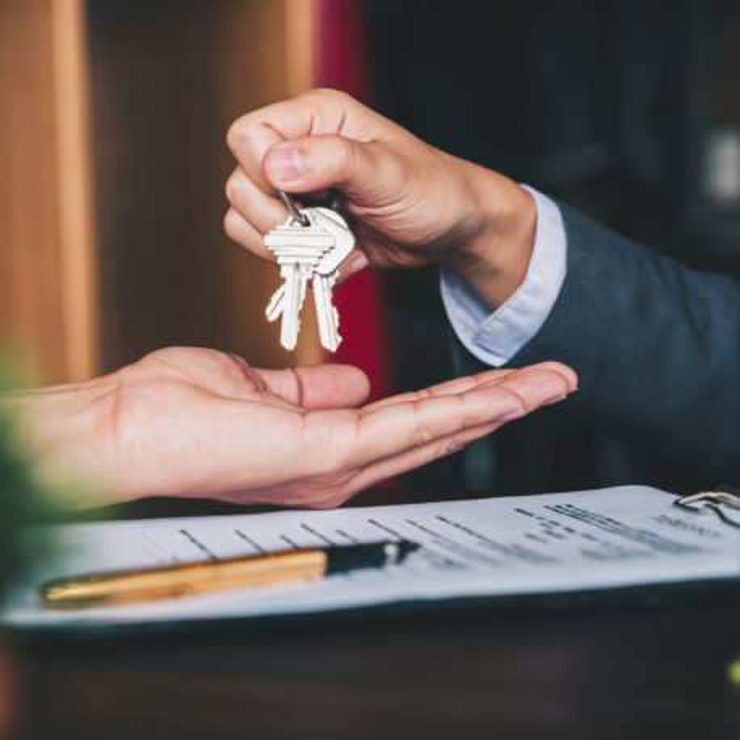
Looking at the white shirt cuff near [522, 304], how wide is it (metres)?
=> 0.078 metres
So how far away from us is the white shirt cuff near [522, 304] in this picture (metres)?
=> 0.729 metres
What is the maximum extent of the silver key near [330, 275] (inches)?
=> 2.2 inches
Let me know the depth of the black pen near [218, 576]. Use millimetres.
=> 446 millimetres
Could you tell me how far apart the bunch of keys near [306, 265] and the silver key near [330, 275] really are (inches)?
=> 0.6 inches
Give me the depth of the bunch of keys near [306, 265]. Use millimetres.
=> 596 millimetres
